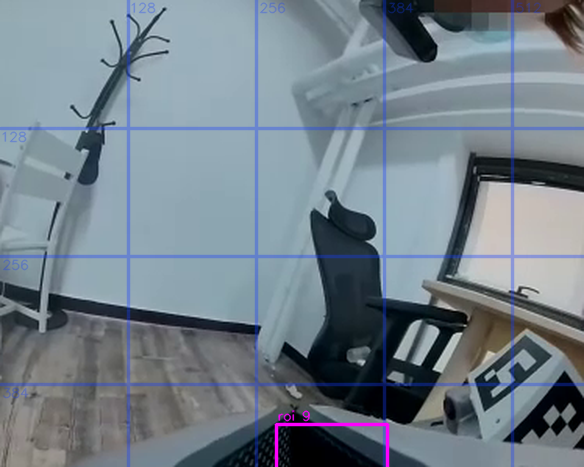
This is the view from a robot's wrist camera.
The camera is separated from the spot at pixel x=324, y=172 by 5.5 ft.
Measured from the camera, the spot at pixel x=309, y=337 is 5.1 ft away.
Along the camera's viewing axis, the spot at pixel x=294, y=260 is 5.4 ft out.
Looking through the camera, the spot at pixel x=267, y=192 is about 5.9 ft away.
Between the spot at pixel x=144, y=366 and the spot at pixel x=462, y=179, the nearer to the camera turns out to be the spot at pixel x=144, y=366.
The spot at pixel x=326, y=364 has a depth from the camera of 2.3 ft.
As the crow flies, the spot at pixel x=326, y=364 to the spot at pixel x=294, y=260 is 3.3 ft.
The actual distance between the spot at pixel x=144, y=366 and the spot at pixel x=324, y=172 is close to 5.2 ft.
